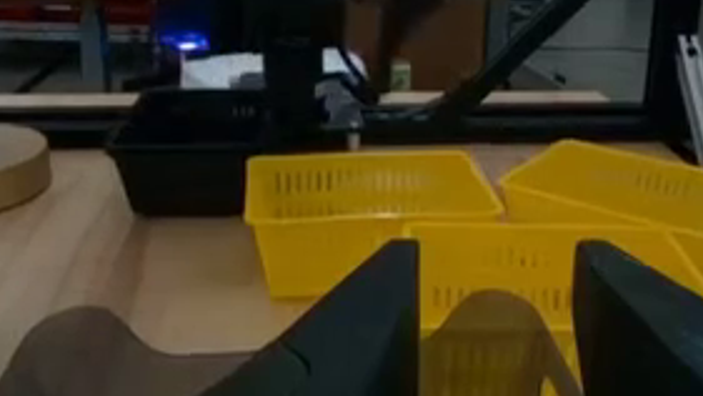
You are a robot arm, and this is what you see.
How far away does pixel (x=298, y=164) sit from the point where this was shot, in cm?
Estimated at 58.1 centimetres.
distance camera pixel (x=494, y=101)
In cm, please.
About 84.6 centimetres from the camera.
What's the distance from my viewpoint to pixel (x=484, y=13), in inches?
About 107.8 inches.
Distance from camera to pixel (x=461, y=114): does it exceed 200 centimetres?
No.
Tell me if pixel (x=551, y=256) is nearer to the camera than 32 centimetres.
No.
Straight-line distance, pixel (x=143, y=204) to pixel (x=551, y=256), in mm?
323 millimetres
